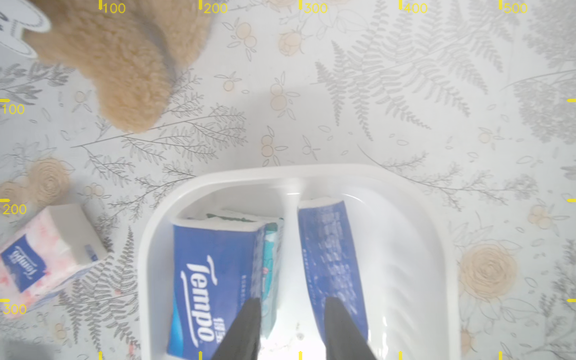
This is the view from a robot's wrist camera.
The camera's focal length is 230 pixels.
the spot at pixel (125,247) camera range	7.7 inches
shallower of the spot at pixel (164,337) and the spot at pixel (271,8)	the spot at pixel (164,337)
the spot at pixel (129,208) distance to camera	7.6 inches
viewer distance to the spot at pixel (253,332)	3.1 inches
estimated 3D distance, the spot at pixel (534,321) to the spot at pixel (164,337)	9.9 inches
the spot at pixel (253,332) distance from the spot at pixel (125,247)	6.8 inches
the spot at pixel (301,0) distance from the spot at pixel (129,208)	8.3 inches
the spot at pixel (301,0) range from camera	6.9 inches
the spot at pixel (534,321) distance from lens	6.4 inches
